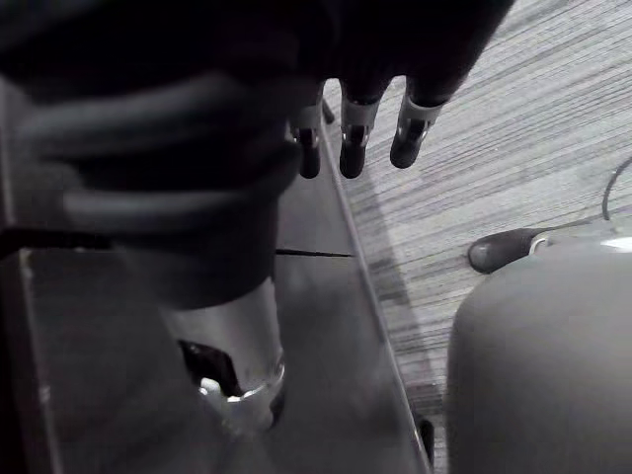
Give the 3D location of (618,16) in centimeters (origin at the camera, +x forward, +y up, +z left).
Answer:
(45.5, 37.6, -50.4)

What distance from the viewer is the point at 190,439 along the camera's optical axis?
0.088m

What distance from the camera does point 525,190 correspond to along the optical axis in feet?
1.657

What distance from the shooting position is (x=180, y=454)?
0.273 feet

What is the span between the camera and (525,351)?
0.166m

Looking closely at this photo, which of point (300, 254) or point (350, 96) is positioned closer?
point (350, 96)

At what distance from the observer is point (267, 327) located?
74 millimetres

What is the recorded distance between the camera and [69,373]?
0.067 m

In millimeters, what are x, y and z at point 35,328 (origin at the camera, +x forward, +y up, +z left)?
(65, -18, 60)

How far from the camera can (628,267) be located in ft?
0.535

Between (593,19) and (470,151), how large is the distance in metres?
0.278

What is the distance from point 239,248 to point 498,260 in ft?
1.845

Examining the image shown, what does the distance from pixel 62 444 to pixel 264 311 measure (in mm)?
50

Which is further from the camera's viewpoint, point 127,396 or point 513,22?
point 513,22

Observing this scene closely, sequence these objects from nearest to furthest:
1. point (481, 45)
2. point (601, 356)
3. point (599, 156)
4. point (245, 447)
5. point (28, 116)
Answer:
point (28, 116) → point (481, 45) → point (245, 447) → point (601, 356) → point (599, 156)

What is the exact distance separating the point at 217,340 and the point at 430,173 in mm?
577

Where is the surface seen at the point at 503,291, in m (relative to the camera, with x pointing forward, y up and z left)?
(0.197, -0.029, -0.129)

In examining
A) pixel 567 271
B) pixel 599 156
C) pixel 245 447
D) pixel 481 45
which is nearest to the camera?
pixel 481 45

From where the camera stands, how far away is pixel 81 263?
0.077m

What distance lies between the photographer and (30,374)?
62mm

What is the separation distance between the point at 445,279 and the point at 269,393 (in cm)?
54.6

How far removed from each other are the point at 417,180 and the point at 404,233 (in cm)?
10.4

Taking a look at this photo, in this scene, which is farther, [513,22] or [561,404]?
[513,22]
